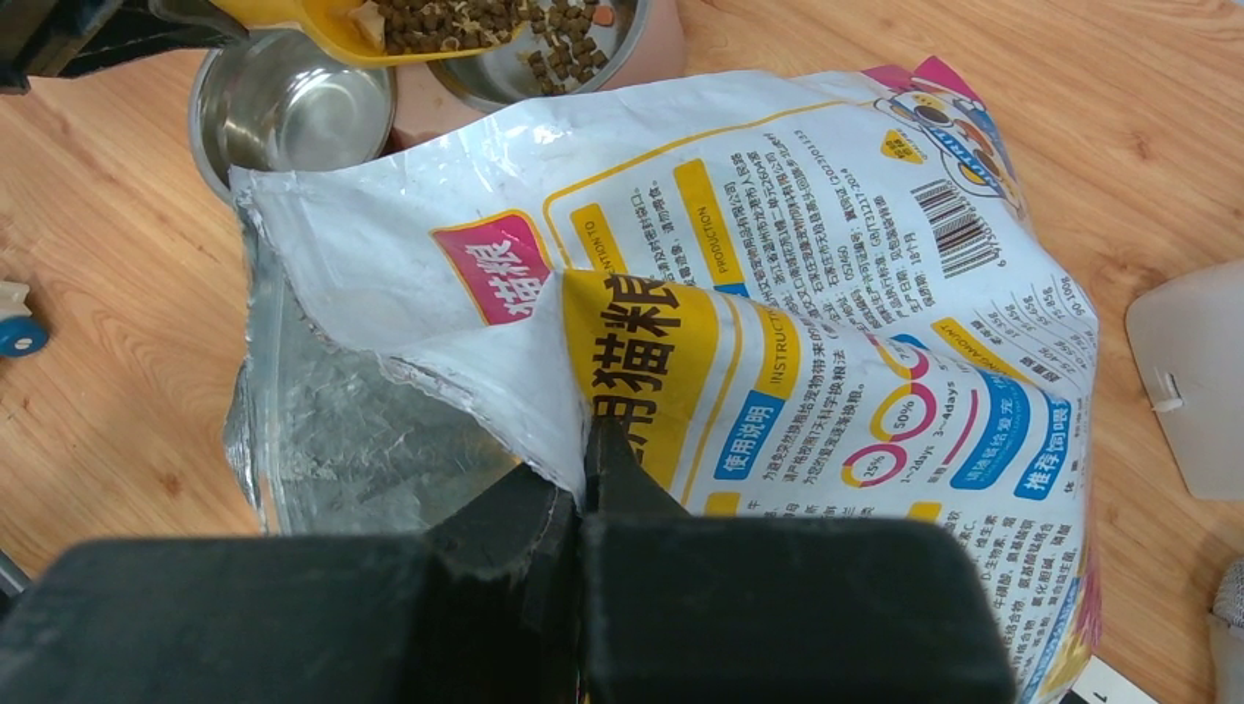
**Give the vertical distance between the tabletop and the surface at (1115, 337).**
0.00 m.

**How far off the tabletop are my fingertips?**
0.22 m.

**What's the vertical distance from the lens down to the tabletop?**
0.36 m.

